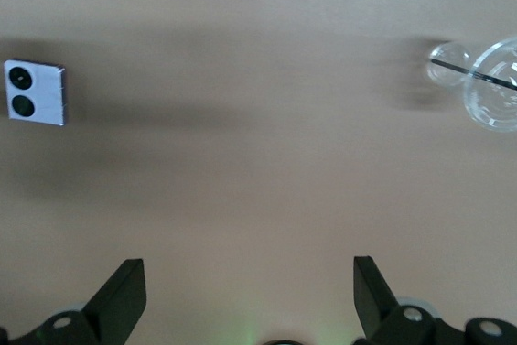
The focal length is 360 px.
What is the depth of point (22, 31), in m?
0.47
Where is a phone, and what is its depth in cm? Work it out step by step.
Position in the image: (35, 92)
Endpoints: (34, 62), (34, 122)
Apparent span = 122 - 62 = 60 px
Real span ≈ 8.5 cm
Depth = focal length × real span / apparent span = 360 × 8.5 / 60 = 51.0 cm
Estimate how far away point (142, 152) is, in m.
0.53
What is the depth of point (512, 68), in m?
0.35
